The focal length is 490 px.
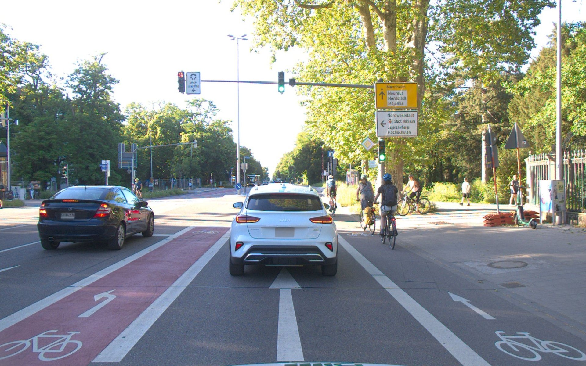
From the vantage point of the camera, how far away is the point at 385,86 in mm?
20416

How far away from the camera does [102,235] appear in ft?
34.9

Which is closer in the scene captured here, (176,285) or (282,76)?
(176,285)

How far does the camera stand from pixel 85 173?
58800mm

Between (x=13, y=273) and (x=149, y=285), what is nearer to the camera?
(x=149, y=285)

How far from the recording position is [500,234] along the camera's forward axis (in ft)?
43.2

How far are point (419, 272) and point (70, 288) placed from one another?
575cm

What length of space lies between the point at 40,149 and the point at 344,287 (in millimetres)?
59164

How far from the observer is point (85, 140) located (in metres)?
58.8

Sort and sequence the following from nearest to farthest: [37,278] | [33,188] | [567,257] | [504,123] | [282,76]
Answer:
[37,278], [567,257], [282,76], [33,188], [504,123]

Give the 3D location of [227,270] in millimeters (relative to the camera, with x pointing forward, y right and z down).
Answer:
(8696, -1240, 1528)

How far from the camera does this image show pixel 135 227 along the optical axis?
1233 centimetres

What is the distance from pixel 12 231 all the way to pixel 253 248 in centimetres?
1251

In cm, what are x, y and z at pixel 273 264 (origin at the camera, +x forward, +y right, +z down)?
(750, -36, 123)

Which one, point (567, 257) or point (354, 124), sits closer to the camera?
point (567, 257)

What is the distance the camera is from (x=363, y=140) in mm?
20434

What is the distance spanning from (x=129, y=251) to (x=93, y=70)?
182 ft

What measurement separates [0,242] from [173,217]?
26.7 ft

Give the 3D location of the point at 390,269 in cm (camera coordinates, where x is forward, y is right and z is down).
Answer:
(901, 170, 156)

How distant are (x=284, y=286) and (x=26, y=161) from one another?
2346 inches

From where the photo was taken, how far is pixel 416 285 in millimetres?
7660

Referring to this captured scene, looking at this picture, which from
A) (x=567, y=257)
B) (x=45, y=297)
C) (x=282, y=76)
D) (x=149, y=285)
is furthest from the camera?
(x=282, y=76)

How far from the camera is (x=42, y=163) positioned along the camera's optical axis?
185 feet
